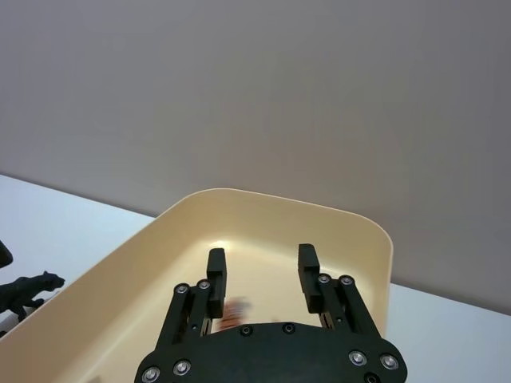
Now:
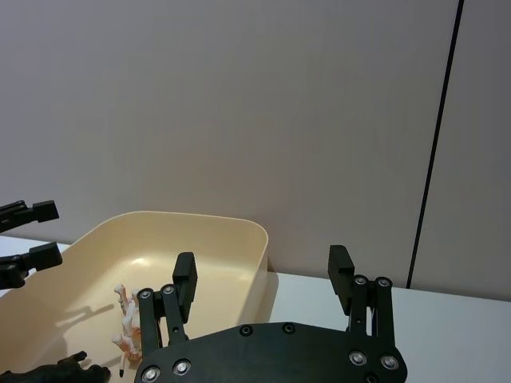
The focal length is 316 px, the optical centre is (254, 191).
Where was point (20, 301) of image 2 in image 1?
[98, 280]
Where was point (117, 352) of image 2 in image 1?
hidden
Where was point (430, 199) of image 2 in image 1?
out of view
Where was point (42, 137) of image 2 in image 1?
[125, 93]
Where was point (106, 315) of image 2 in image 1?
hidden
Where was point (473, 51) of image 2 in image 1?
out of view
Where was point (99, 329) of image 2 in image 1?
hidden
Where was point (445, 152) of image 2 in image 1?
out of view
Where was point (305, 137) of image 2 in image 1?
[476, 114]
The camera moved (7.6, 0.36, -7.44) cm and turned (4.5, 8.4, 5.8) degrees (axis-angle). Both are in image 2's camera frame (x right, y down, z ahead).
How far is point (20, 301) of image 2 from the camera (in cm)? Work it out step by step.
Match in image 1: (98, 280)
Lens distortion: small
With the camera's turn undone = (98, 280) rotated by (-4.5, -8.4, -5.8) degrees = (42, 337)
Shift in y = 337 - 301 = 36 px
Pixels from centre = 337 - 191 = 146 px
Depth = (focal length * move down - pixels from centre * move ahead) / shift = (316 * 0.36 - 146 * (-7.44)) / 36 = (113.76 - (-1086.24)) / 36 = 1200 / 36 = 33.3 cm
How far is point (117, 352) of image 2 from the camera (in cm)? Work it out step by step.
Match in image 1: hidden, so can't triangulate
Depth ~ 35.1 cm
